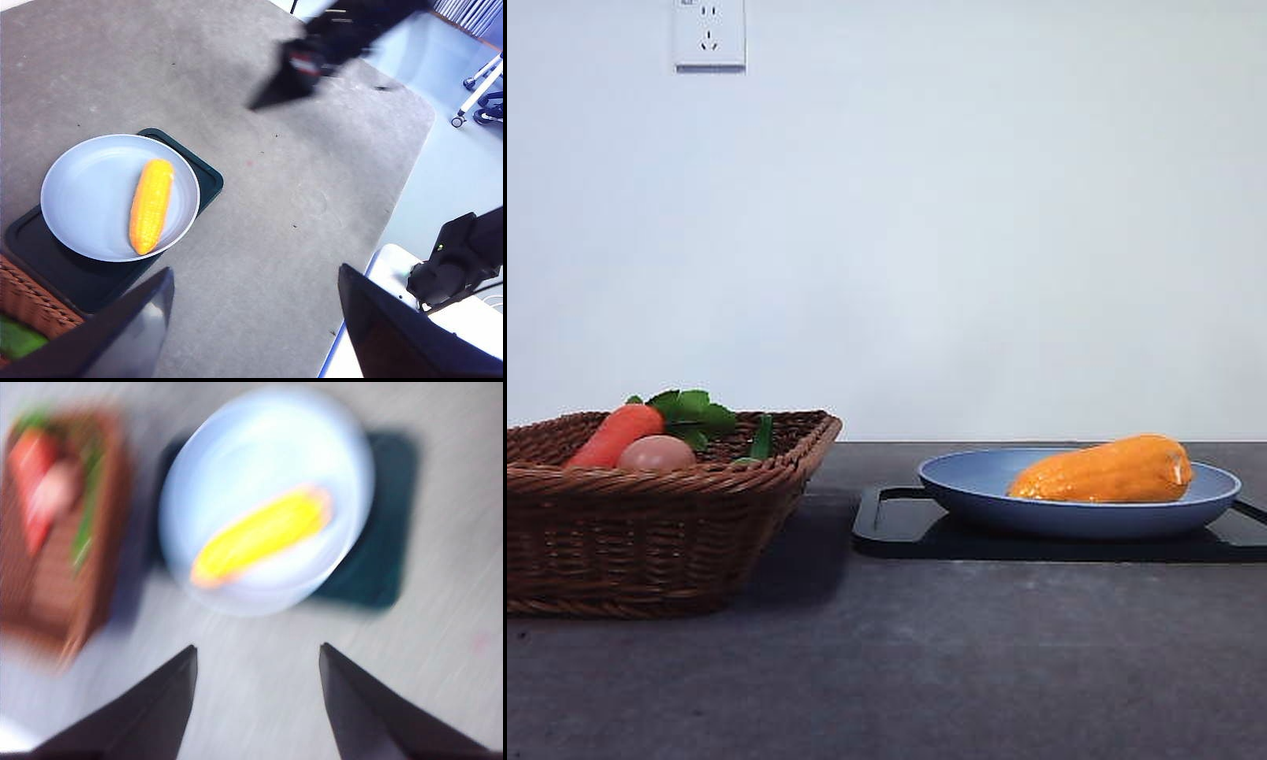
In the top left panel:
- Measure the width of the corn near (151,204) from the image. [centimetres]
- 4.7cm
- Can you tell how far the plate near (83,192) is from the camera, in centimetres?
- 50.4cm
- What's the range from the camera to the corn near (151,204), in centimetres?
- 48.1cm
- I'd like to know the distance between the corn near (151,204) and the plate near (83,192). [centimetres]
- 10.6cm
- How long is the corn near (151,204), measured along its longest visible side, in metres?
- 0.139m
